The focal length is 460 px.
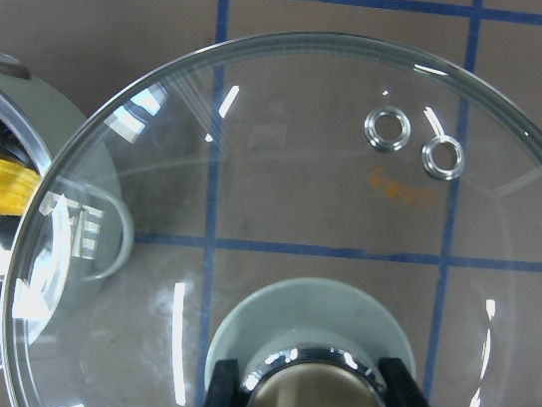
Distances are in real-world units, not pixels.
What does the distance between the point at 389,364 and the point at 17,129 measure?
0.922 feet

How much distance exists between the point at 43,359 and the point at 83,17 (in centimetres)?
33.6

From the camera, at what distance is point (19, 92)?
1.068 feet

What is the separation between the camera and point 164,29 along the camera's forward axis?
16.84 inches

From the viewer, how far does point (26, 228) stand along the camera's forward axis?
18.3cm

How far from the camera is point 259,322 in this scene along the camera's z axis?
0.485 ft

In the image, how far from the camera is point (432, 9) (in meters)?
0.432

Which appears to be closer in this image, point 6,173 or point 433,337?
point 6,173

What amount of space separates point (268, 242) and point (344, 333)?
0.788 ft

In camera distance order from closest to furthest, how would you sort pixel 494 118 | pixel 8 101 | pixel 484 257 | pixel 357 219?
1. pixel 494 118
2. pixel 8 101
3. pixel 484 257
4. pixel 357 219

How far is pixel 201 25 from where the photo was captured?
0.428m

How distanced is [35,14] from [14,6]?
20 millimetres

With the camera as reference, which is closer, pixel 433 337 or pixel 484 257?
pixel 484 257

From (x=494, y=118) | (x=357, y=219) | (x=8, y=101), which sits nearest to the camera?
(x=494, y=118)

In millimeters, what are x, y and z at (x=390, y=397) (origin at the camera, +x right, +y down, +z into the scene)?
(35, 58, 135)

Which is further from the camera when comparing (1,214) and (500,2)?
(500,2)

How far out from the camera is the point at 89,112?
436mm

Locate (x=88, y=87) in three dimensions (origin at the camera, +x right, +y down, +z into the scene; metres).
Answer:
(-0.170, -0.108, 0.433)

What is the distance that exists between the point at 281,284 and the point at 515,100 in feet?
1.308

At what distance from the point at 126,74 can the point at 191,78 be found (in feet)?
0.918

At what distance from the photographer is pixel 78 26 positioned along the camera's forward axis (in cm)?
42.5

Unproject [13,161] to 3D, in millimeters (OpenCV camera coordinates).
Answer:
(-207, -34, 373)

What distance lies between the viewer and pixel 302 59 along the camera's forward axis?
18.1 cm
